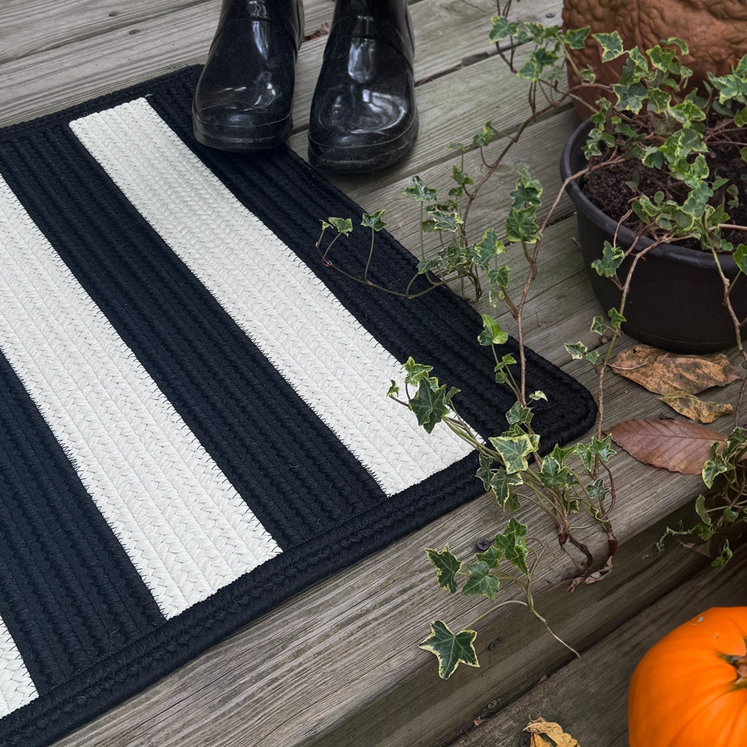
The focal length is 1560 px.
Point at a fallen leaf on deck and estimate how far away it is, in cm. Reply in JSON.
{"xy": [672, 370], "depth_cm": 142.4}
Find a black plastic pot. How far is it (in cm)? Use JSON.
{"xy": [677, 277], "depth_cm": 136.5}
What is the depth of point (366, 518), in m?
1.32
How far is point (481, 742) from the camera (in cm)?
134.0
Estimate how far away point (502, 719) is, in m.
1.36
